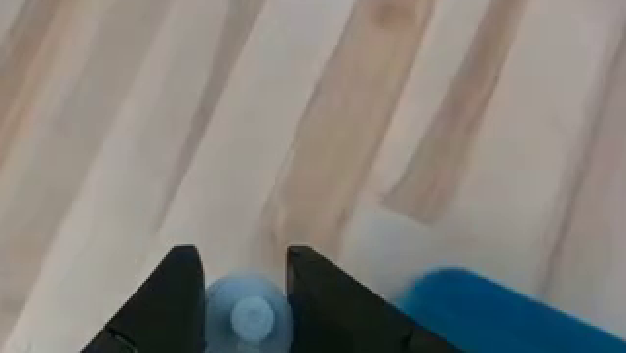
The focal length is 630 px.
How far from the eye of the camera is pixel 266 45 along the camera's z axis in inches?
13.66

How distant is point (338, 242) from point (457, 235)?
0.197 ft

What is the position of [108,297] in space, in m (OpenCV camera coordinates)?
(-0.103, 0.061, 0.305)

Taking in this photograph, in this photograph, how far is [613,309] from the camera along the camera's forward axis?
34.3 cm

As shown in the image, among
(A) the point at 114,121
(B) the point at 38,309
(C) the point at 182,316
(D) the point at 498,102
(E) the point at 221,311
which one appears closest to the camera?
(C) the point at 182,316

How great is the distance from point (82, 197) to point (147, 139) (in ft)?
0.150

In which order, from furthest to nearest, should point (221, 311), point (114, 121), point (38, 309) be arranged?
1. point (114, 121)
2. point (38, 309)
3. point (221, 311)

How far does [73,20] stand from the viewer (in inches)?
13.15

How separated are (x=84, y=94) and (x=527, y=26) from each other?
243mm

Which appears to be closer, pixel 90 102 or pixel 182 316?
pixel 182 316

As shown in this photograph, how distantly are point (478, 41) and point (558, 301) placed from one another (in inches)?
5.52

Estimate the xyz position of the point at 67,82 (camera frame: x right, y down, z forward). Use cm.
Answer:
(-13.3, -5.1, 32.6)

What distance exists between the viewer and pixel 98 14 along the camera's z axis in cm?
33.7

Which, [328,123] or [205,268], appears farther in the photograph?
[328,123]

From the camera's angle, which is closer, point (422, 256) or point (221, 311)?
point (221, 311)

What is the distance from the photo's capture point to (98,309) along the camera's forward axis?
304mm

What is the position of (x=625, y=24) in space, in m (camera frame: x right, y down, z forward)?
(0.165, -0.082, 0.379)

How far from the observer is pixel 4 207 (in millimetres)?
307

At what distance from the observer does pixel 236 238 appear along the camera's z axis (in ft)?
1.056

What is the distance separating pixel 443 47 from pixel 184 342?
0.315m

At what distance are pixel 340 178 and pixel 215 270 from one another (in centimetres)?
8.0

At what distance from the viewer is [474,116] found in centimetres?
35.5

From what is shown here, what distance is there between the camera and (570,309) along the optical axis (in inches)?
13.37
